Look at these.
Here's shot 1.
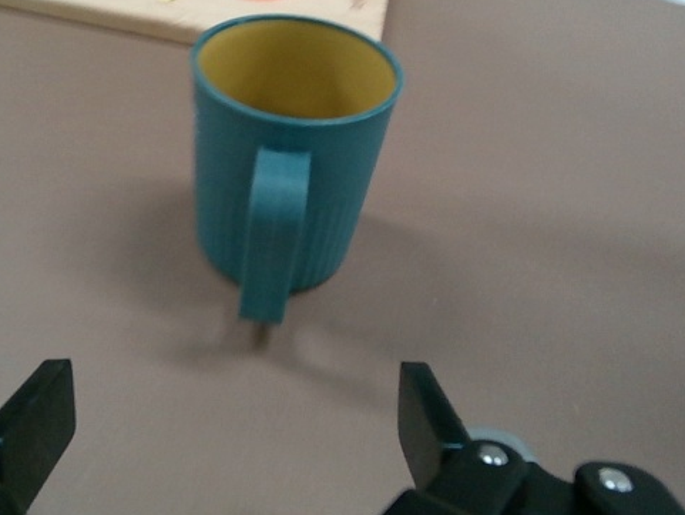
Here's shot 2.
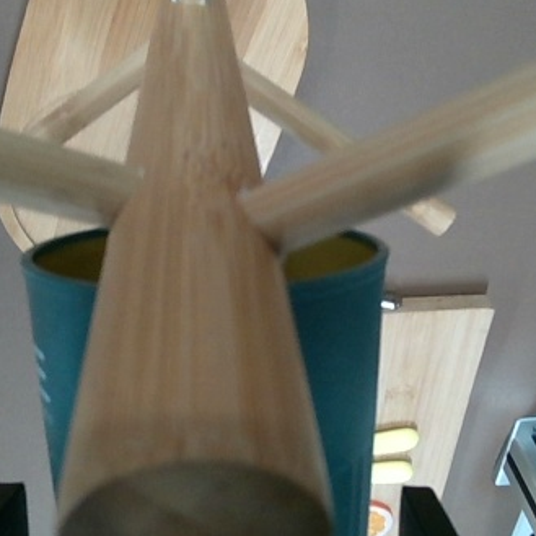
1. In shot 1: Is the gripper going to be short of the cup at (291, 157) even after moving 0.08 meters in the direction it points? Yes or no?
no
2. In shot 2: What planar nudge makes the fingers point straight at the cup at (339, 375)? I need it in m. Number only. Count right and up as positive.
[+0.025, +0.052]
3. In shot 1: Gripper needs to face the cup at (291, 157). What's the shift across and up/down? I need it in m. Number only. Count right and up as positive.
[+0.017, +0.069]
